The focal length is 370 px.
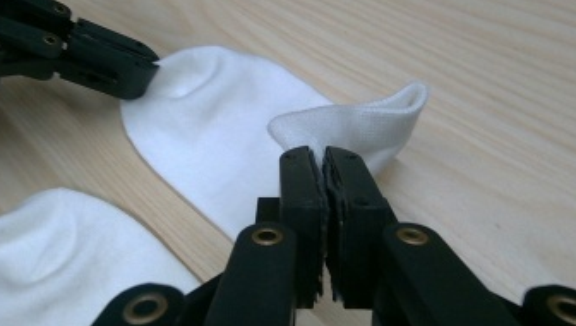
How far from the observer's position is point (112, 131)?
19.0 cm

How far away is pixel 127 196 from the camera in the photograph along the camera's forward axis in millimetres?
172

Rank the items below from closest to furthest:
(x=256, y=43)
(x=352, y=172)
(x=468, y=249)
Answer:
(x=352, y=172) → (x=468, y=249) → (x=256, y=43)

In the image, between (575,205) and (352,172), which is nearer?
(352,172)

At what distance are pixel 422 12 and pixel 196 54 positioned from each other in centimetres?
12.8

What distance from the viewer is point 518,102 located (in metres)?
0.176

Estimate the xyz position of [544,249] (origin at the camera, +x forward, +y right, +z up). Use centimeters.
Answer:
(14.5, 9.9, -3.3)

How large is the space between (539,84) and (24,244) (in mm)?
249

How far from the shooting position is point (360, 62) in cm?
19.6

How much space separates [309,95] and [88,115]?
4.64 inches

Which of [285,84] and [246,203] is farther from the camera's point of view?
[285,84]

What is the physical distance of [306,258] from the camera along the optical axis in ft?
0.250

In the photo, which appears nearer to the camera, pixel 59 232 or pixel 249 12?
pixel 59 232

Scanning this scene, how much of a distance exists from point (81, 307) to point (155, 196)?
52 mm

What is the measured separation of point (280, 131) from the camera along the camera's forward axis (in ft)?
0.378

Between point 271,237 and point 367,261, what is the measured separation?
0.020 m

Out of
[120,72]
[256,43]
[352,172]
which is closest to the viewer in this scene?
[352,172]

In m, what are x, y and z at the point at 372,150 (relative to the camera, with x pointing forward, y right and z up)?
(0.122, 0.028, 0.004)

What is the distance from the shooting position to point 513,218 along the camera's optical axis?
15.1cm

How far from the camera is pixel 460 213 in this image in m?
0.154

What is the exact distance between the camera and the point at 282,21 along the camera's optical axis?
215 mm

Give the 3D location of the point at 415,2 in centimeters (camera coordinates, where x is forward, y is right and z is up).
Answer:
(21.2, 7.3, 9.2)

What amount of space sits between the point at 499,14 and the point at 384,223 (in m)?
0.187
